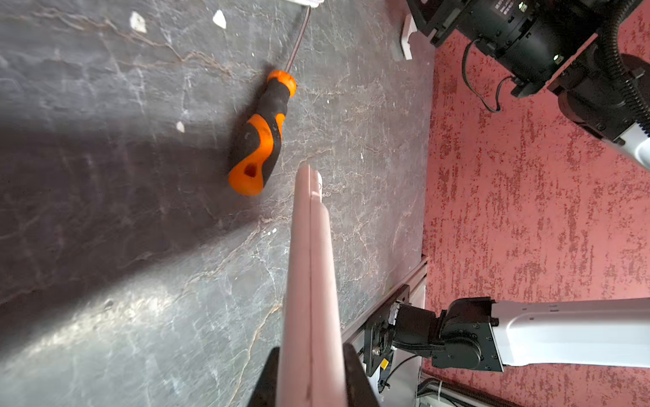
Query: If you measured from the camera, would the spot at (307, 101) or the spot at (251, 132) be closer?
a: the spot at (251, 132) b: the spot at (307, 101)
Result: a
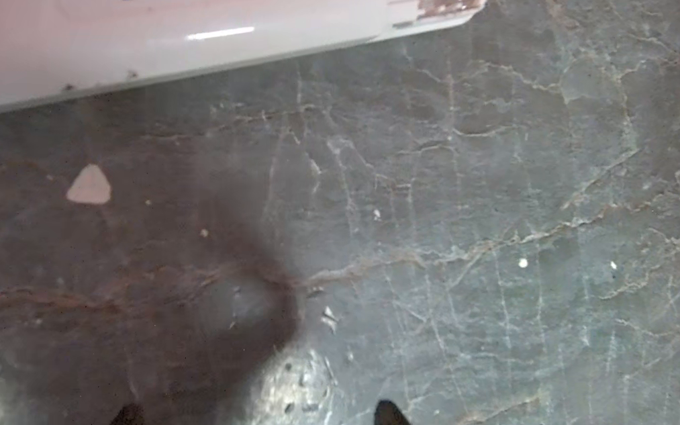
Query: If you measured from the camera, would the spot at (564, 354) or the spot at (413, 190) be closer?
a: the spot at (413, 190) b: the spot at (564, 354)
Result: a
